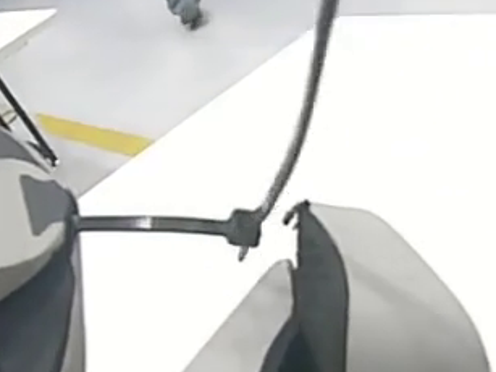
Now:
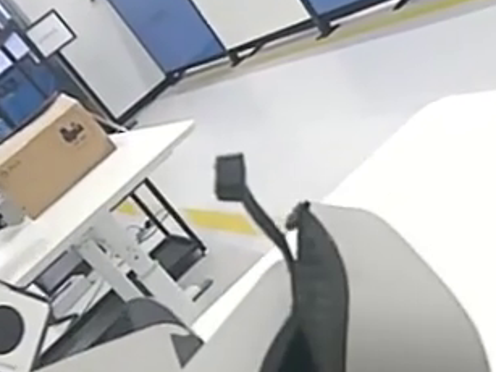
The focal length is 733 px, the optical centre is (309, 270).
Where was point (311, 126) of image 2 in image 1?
[184, 44]
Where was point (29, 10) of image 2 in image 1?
out of view
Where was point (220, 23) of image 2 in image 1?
out of view
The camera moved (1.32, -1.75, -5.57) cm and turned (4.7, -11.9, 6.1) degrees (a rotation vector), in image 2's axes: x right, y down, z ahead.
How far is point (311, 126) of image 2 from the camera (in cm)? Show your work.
In image 1: (184, 44)
Lens distortion: small
Corrected for the turn = (184, 44) rotated by (-4.7, 11.9, -6.1) degrees = (319, 118)
Parallax in x = 319 - 311 = 8 px, too small to triangulate
Depth ~ 292.3 cm
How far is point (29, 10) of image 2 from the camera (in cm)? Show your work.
In image 1: out of view, so can't triangulate
Depth ~ 494.2 cm
